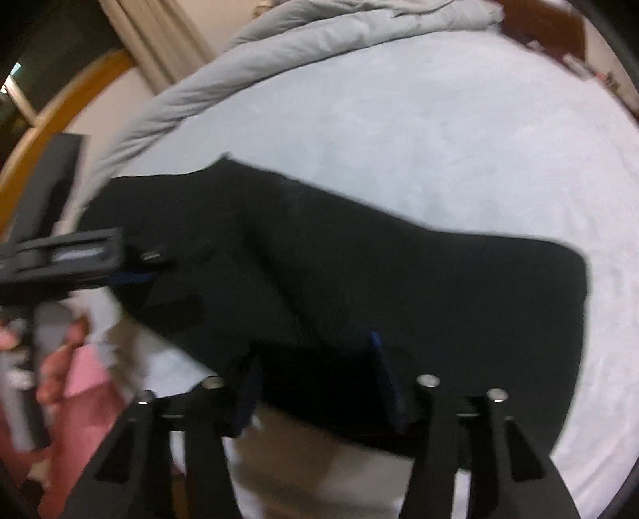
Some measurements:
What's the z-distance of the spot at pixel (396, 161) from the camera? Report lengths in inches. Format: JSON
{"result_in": 9.6}
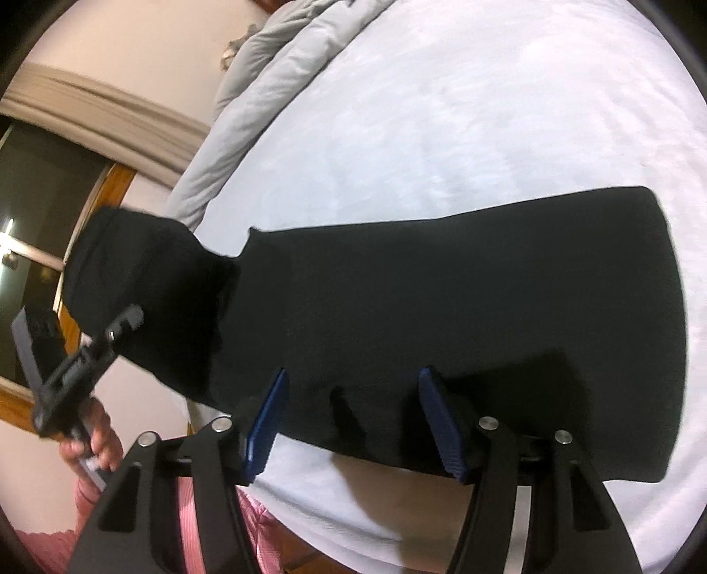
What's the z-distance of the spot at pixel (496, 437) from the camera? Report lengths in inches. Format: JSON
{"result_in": 2.6}
